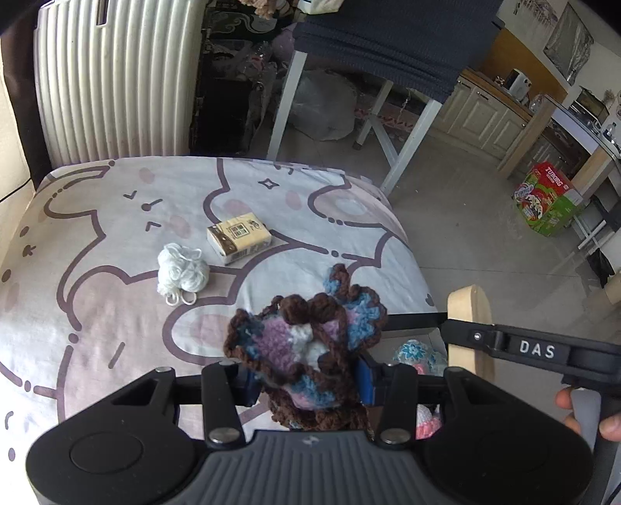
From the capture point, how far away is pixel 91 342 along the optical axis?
26.4 centimetres

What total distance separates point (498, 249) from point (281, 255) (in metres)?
0.987

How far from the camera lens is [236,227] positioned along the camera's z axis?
38.5 cm

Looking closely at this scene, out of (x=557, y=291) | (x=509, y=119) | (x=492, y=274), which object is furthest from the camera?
(x=509, y=119)

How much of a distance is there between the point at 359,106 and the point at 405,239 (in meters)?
0.782

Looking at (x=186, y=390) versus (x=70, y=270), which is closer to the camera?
(x=186, y=390)

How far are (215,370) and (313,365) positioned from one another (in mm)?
39

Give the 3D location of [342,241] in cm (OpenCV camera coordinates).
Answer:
(5.5, -6.9, 46.8)

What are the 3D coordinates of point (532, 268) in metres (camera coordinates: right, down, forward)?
(1.015, -0.072, 1.033)

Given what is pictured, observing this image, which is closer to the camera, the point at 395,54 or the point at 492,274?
the point at 395,54

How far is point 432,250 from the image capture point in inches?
32.25

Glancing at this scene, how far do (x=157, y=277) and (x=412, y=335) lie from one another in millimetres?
360

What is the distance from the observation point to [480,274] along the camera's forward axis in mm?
847

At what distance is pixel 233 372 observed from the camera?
0.101m

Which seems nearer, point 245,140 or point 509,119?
point 245,140

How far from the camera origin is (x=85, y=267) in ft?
1.017

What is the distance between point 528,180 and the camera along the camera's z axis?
1289 mm

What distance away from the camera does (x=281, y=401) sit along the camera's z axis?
117 millimetres

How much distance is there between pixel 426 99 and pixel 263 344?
1.692 meters

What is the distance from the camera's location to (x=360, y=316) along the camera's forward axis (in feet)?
0.413

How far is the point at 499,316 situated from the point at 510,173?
1496 mm

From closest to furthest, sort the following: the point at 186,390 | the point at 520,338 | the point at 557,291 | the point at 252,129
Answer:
the point at 186,390, the point at 520,338, the point at 252,129, the point at 557,291

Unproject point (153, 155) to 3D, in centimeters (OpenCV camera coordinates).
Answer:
(-29.0, -23.8, 44.5)
